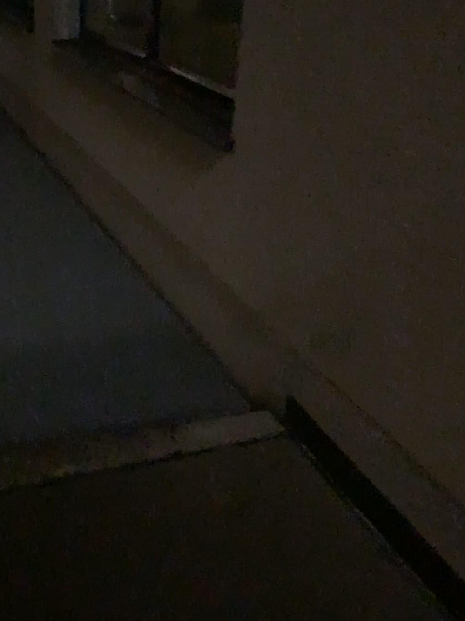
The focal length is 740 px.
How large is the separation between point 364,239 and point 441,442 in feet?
1.79

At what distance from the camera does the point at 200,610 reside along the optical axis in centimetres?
175

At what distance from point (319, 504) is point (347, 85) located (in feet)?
3.77

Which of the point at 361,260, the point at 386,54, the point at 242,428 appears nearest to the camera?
the point at 386,54

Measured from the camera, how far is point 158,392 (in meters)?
2.55

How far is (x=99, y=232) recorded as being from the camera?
398 cm

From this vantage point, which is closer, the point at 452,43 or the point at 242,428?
the point at 452,43

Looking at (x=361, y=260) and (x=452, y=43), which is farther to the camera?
(x=361, y=260)

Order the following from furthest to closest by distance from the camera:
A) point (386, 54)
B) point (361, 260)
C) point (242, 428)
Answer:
point (242, 428)
point (361, 260)
point (386, 54)

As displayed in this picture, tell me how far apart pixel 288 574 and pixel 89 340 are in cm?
131

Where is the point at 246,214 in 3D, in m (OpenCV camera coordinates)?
(0.05, -0.33, 2.55)

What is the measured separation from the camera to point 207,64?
3849 mm

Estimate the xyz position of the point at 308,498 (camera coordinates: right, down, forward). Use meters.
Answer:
(0.22, 0.53, 2.13)

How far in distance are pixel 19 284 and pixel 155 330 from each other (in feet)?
2.32

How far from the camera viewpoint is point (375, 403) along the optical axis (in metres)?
1.99

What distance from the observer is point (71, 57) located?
14.3 feet

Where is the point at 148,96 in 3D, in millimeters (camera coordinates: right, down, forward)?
(-378, -964, 3295)

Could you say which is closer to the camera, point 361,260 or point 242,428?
point 361,260

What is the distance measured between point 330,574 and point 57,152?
12.0 feet

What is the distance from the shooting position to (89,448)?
2.23m

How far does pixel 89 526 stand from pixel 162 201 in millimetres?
1677

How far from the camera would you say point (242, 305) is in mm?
2656

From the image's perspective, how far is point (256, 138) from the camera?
2.42 meters
